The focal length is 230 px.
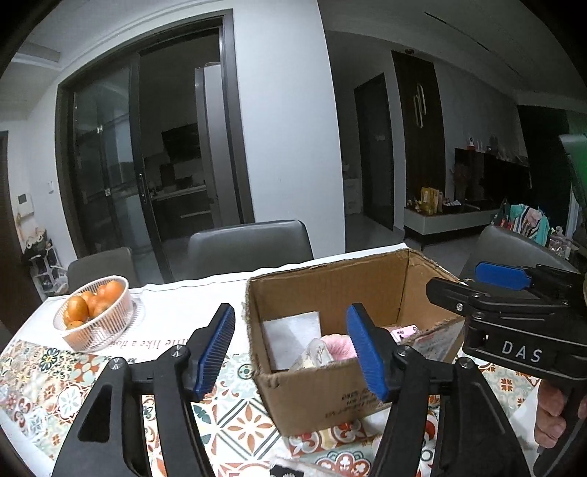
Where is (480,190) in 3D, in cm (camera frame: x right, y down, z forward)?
(262.5, -81.5, 221.8)

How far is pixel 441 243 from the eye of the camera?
219.9 centimetres

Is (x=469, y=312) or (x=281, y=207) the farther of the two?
(x=281, y=207)

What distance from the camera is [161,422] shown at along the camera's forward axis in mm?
44

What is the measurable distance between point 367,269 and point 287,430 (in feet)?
0.75

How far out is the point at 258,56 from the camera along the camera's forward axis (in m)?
0.99

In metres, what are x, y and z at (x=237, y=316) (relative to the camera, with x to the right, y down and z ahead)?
(-0.108, 0.137, 0.438)

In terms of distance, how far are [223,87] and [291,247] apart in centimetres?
117.4

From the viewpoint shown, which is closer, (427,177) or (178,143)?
(427,177)

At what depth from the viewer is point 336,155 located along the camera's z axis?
4.335ft

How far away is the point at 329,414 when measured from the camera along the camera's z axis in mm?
182

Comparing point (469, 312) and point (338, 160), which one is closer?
point (469, 312)

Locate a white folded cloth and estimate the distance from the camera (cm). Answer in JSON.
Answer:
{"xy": [290, 330], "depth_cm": 28.9}

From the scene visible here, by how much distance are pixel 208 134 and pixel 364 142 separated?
2575 mm

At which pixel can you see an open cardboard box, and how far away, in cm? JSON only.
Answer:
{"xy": [330, 294], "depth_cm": 29.6}

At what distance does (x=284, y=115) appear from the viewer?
3.870 feet

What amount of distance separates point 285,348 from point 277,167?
1.19 m

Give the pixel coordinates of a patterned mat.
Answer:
(44, 374)

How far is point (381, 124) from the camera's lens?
8.107 feet

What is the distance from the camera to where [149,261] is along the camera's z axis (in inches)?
59.15
